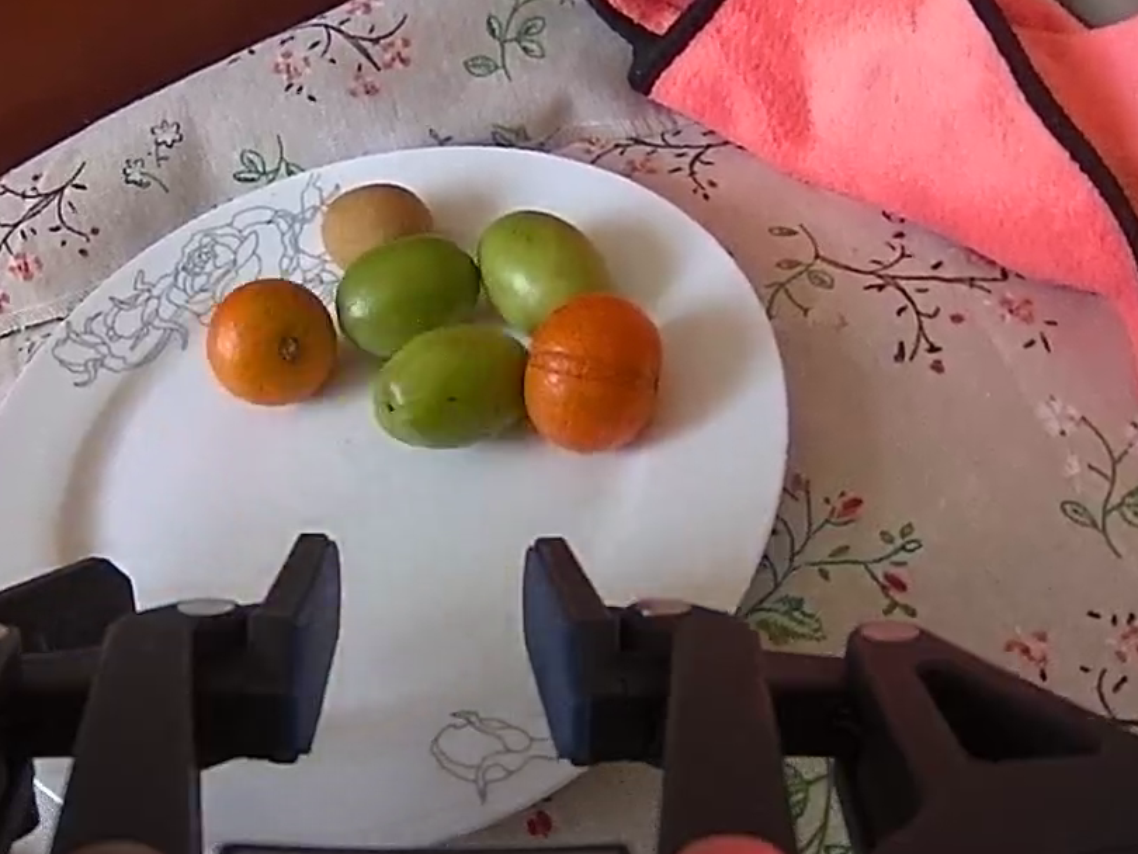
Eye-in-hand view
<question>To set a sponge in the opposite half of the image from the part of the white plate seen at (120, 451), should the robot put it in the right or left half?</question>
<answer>Right</answer>
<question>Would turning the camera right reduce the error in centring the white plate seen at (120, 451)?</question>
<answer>No</answer>
